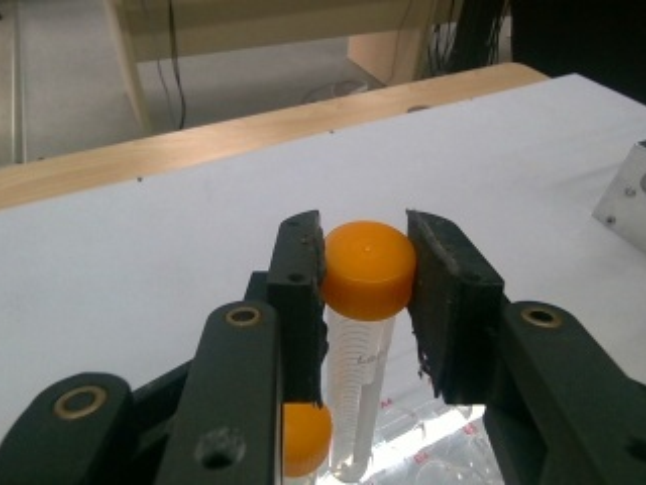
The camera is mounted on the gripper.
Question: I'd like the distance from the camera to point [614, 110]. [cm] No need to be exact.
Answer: 54 cm

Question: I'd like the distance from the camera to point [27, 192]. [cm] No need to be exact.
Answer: 40 cm

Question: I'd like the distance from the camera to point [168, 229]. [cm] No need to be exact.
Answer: 35 cm

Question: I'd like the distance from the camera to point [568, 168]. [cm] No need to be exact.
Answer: 44 cm

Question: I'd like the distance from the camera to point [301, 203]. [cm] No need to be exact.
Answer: 38 cm

